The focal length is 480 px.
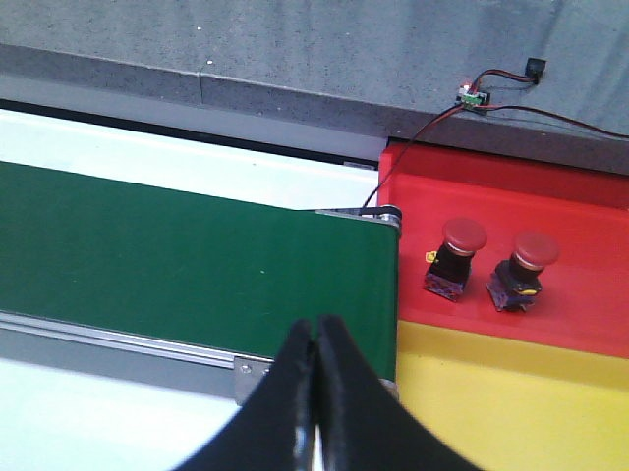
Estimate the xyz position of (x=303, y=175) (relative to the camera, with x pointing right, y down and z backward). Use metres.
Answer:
(-0.009, -0.059, -0.577)

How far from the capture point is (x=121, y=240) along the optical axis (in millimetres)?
391

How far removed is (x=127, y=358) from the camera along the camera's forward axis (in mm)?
375

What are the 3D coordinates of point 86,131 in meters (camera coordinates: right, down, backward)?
(-0.275, -0.114, -0.599)

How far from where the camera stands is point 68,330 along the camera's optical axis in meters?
0.339

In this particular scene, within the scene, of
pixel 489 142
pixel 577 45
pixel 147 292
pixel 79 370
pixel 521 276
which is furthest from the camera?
pixel 577 45

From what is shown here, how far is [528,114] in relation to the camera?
52.9 cm

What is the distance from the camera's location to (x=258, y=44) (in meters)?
0.596

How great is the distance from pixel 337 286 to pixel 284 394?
0.300 meters

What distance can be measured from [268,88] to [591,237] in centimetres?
39.2

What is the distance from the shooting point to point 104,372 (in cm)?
38.3

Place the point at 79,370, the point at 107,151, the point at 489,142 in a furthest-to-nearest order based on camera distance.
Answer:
1. the point at 107,151
2. the point at 489,142
3. the point at 79,370

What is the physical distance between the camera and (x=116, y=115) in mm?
608

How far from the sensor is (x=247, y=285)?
371 millimetres

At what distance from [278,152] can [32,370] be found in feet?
1.178

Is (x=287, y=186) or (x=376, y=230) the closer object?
(x=376, y=230)

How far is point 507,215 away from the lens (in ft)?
1.819

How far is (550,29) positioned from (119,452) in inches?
29.65

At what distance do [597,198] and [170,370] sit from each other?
50.4 centimetres

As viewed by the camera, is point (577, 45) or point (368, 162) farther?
point (577, 45)

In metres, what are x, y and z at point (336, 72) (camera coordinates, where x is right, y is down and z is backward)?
(0.030, -0.178, -0.566)

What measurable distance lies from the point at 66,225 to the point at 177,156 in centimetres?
20.4

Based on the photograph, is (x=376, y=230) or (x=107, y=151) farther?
(x=107, y=151)
